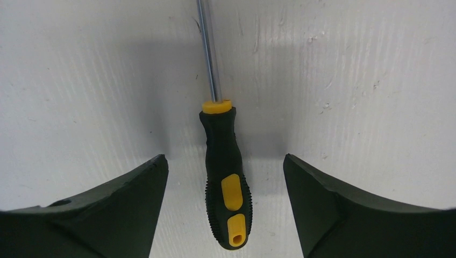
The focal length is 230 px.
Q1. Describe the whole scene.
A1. A screwdriver with a black and yellow handle lies on a pale, scuffed surface, its metal shaft running out of view at the top. Two dark gripper fingers reach in from the lower left and lower right, one on each side of the handle. Soft shadows fall on the surface.

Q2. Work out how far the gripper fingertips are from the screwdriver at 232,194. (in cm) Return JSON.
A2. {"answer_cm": 2.3}

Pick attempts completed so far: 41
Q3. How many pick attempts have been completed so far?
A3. 41 pick attempts

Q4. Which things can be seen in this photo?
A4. A black-and-yellow screwdriver, a scuffed whitish surface and two dark gripper fingers are in view.

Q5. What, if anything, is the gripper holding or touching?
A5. Nothing that can be seen

